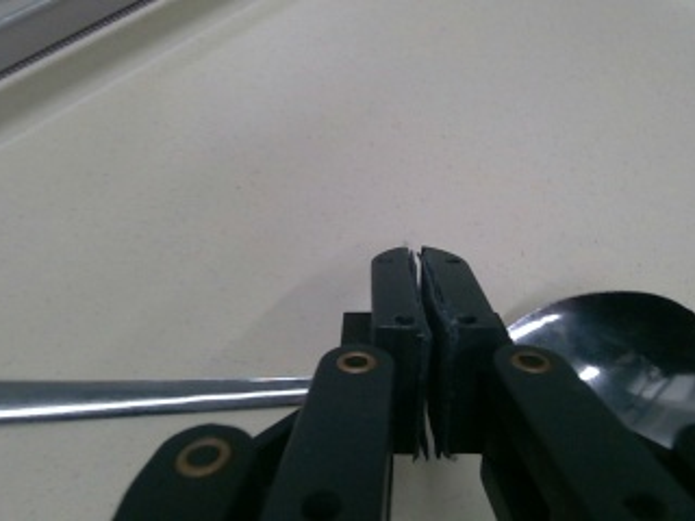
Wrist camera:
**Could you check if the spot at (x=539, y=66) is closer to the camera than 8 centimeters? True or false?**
False.

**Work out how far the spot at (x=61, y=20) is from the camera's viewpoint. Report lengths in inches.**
About 6.6 inches from the camera.

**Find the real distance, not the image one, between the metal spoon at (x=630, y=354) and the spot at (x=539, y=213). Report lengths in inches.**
2.2 inches

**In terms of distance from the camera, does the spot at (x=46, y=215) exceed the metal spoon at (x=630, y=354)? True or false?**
True.

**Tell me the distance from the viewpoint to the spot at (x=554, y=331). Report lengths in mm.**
Approximately 98 millimeters.

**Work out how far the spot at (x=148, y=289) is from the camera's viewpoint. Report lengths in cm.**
Estimated at 12.8 centimeters.

